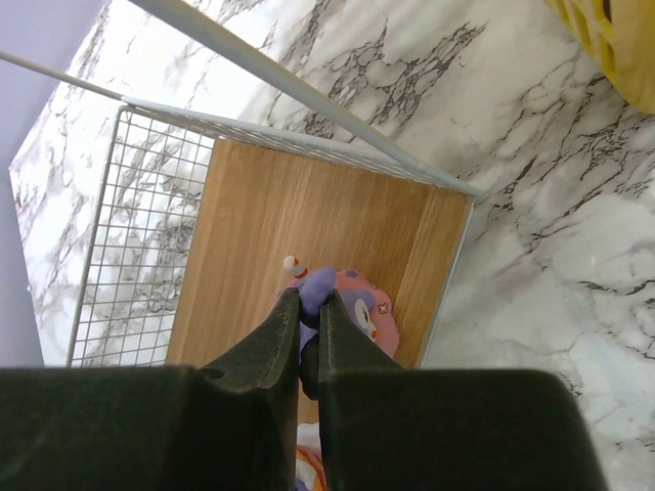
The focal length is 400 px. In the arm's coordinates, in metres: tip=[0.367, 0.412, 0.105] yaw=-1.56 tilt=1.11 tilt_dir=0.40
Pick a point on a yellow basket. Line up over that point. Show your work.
Yellow basket: pixel (615, 31)
Spot straight below the gripper: (368, 298)
Gap right in the image ≈ 0.097 m
Gap up in the image ≈ 0.073 m
Image right, in the arm's axes = (cos(yaw), sin(yaw)) = (cos(-1.56), sin(-1.56)) = (0.011, -1.000)
Image up, in the arm's axes = (-sin(yaw), cos(yaw)) = (1.000, 0.011)
Move = gap right × image right + gap up × image up = 0.097 × (0.011, -1.000) + 0.073 × (1.000, 0.011) = (0.074, -0.096) m
Goal = tip + move = (0.367, 0.412) + (0.074, -0.096) = (0.441, 0.316) m
Distance to move = √(0.074² + (-0.096)²) = 0.121 m
Lined up to begin with (within 0.02 m)? 0.121 ≥ 0.02, so no
